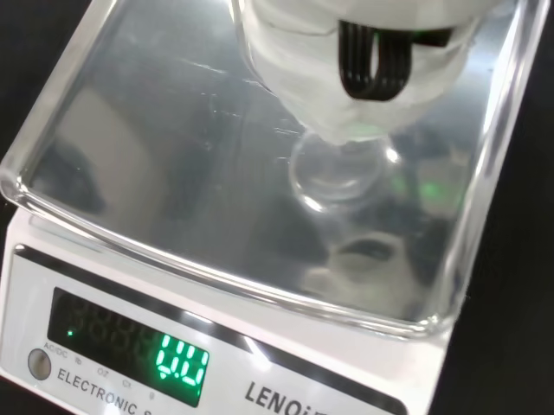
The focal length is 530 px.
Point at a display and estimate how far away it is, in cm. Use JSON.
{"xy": [170, 365], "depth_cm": 20.8}
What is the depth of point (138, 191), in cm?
21.1
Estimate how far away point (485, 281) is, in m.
0.243
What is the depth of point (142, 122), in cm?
22.2
